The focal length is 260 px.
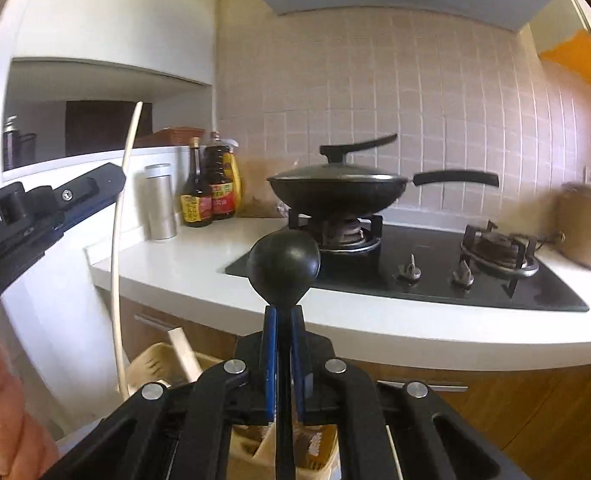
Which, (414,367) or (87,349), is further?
(87,349)

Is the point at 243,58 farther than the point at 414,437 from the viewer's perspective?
Yes

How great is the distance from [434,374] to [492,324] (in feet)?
0.350

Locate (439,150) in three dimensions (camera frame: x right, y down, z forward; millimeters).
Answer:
(450, -282, 701)

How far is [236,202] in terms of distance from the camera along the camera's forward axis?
87.3 centimetres

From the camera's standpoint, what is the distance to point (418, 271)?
0.398 meters

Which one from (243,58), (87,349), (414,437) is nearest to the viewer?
(414,437)

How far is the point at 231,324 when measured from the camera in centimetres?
35.4

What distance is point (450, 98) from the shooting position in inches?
24.89

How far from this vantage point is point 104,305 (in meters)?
0.509

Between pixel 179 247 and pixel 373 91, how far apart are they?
72.1 cm

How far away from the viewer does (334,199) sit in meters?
0.469

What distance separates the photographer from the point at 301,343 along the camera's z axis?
0.092 m

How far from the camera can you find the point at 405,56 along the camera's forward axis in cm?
63.4

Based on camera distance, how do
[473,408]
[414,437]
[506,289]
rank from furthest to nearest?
[506,289]
[473,408]
[414,437]

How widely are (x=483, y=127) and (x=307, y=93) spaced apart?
590 mm

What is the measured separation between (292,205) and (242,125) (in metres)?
0.509

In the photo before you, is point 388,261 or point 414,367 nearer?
point 414,367

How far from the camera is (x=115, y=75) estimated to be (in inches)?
20.16

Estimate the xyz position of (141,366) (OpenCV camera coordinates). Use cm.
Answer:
(-14.3, 11.7, 19.4)

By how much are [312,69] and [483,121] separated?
0.580m

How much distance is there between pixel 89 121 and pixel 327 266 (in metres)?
0.958

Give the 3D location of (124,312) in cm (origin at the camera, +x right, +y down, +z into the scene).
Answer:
(-38.3, 15.9, 48.3)
